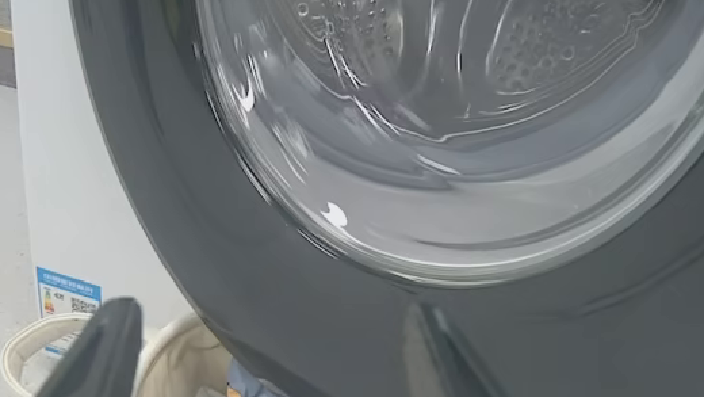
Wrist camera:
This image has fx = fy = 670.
**Question:** In this picture, how far from the camera is the spot at (148,111)? Answer in cm. Digits only.
**Answer:** 46.6

**Question:** In this picture, how far from the camera is the spot at (107,68)? Answer in cm. Digits only.
**Answer:** 45.6

**Question:** In this picture, how far from the camera is the spot at (62,195)? Answer in cm. Digits only.
**Answer:** 57.7

**Question:** In this picture, how far from the camera is the spot at (175,236)? Answer in cm. Digits only.
**Answer:** 48.9

**Question:** In this picture, how far from the camera is the spot at (249,114)? Answer in cm. Digits only.
**Answer:** 47.9

